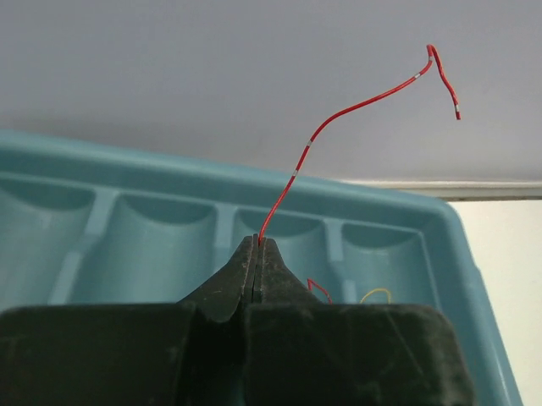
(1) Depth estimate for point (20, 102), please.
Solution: 30.0 cm.
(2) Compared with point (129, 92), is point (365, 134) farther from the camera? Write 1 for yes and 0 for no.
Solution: 1
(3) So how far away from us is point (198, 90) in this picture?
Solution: 31.6 cm.
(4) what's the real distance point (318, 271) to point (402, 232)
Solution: 11.3 cm.
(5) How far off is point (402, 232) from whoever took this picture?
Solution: 38.4 cm.
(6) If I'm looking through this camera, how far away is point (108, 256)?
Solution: 32.3 cm.
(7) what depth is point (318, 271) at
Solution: 35.4 cm.
